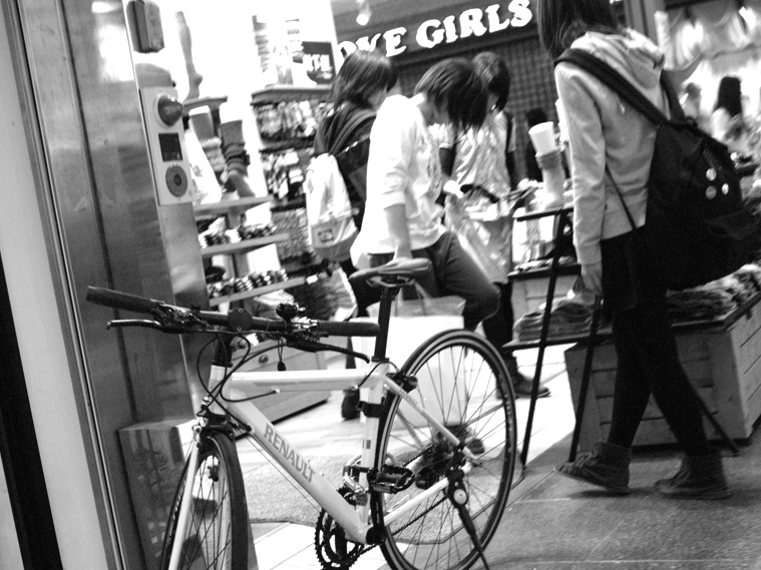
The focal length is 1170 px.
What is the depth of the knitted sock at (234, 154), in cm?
556.6
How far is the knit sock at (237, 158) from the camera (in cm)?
556.6
